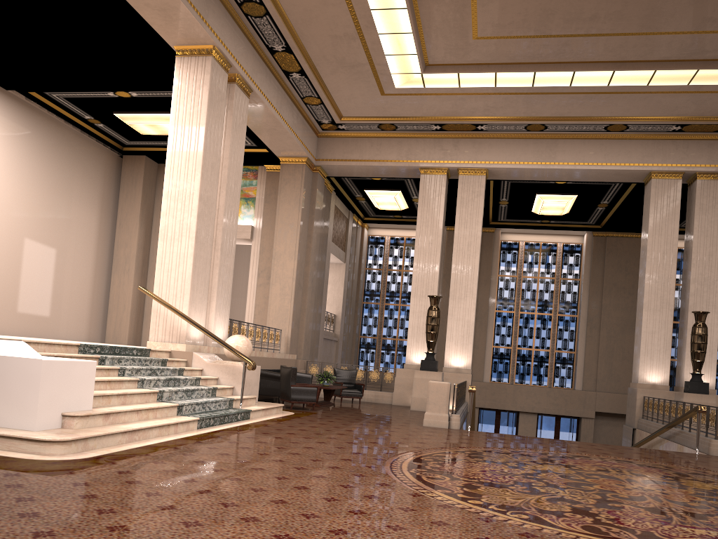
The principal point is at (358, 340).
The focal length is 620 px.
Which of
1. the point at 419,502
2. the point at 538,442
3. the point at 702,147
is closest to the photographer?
the point at 419,502

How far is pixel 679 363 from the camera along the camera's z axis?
610 inches

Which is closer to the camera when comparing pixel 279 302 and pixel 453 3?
pixel 453 3

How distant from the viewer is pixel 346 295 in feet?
72.8

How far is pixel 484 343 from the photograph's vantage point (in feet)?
74.2

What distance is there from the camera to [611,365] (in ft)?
71.0

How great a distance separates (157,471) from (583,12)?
10.5 metres

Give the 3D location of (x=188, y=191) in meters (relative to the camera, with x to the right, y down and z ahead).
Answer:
(-2.98, -2.60, 10.83)

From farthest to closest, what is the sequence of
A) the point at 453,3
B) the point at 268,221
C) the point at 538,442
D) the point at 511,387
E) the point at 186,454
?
the point at 511,387
the point at 268,221
the point at 453,3
the point at 538,442
the point at 186,454

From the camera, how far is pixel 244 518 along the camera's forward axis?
12.6ft

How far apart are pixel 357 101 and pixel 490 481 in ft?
38.0

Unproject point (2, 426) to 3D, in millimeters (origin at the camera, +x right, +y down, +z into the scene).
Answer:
(-3321, 799, 5754)

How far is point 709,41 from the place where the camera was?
37.3 feet

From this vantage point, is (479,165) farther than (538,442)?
Yes

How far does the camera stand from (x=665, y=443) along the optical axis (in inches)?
490

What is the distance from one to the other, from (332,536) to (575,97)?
43.0 feet

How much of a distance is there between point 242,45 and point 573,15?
6090 millimetres

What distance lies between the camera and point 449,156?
16258 millimetres

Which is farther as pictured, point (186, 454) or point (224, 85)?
point (224, 85)

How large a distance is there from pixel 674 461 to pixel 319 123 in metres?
12.0

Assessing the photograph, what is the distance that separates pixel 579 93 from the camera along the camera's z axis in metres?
13.6

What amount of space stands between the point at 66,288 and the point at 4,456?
473 inches

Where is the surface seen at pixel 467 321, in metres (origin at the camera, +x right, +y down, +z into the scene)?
(2.83, -0.49, 16.12)
